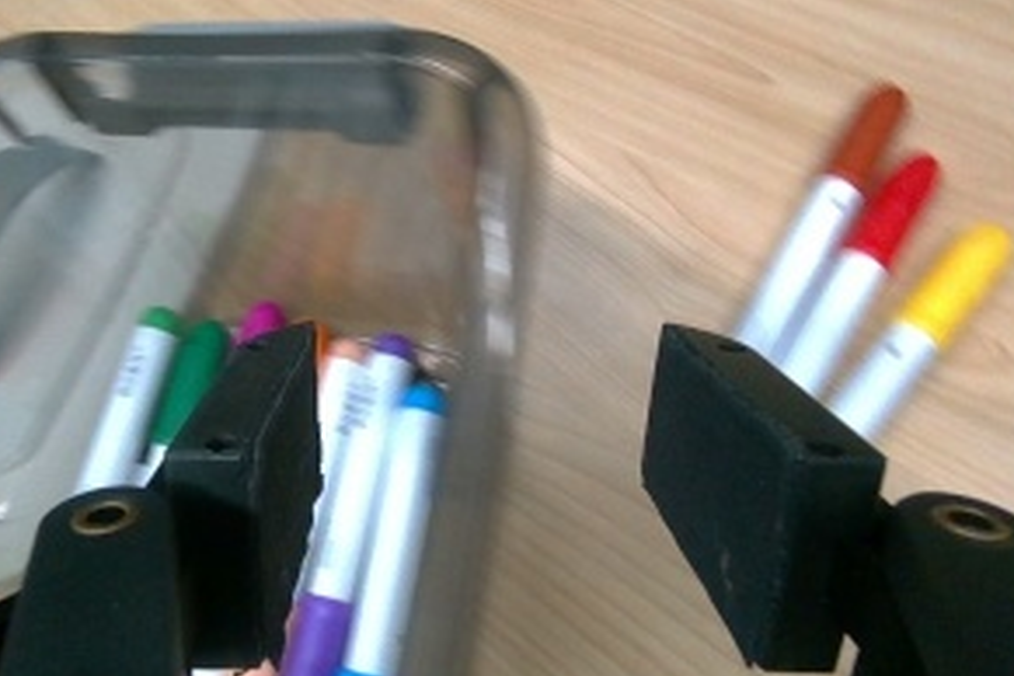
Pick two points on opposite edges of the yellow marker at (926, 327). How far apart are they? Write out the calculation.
Physical size: about 1.6 cm
Opposite edges: (903, 310), (947, 344)
Size in the image = sqrt((947 - 903)^2 + (344 - 310)^2) = 56 px
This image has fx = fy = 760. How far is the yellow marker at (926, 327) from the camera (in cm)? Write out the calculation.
Distance from the camera = focal length * physical size / size in the image = 760 * 1.6 / 56 = 21.7 cm
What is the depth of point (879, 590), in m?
0.069
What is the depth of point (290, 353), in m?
0.095
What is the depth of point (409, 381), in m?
0.256
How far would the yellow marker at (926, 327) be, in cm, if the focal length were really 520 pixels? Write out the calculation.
Distance from the camera = focal length * physical size / size in the image = 520 * 1.6 / 56 = 14.9 cm
